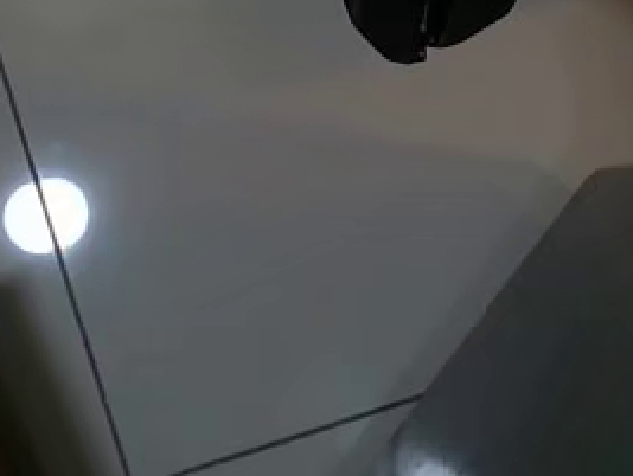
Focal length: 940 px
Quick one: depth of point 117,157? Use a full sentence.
The scene depth at point 117,157 is 622 millimetres.
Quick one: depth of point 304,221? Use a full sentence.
Point 304,221 is at a depth of 634 millimetres.
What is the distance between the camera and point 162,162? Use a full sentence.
The camera's distance to point 162,162 comes out to 624 millimetres.
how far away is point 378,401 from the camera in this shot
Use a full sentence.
The camera sees point 378,401 at a depth of 646 millimetres.
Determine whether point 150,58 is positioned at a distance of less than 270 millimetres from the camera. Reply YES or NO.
NO
